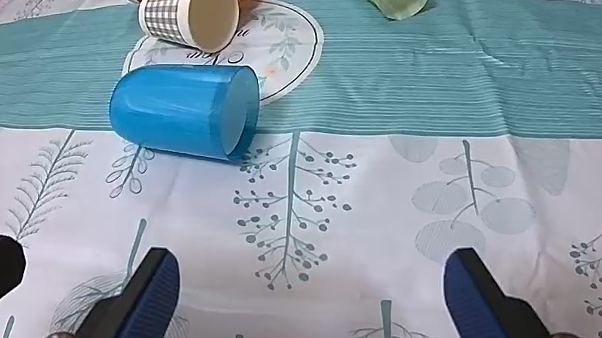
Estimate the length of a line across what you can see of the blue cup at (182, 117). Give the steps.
True span ≈ 6.3 cm
Opposite edges: (179, 153), (188, 65)
Span in the image = √((188 − 179)² + (153 − 65)²) = 88 px
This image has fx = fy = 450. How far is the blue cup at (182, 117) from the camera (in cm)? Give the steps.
Distance = focal length × true span ÷ span in the image = 450 × 6.3 ÷ 88 = 32.2 cm
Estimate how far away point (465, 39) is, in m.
0.407
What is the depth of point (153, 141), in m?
0.312
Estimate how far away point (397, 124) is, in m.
0.336
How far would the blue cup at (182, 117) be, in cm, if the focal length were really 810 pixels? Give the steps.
Distance = focal length × true span ÷ span in the image = 810 × 6.3 ÷ 88 = 58.0 cm
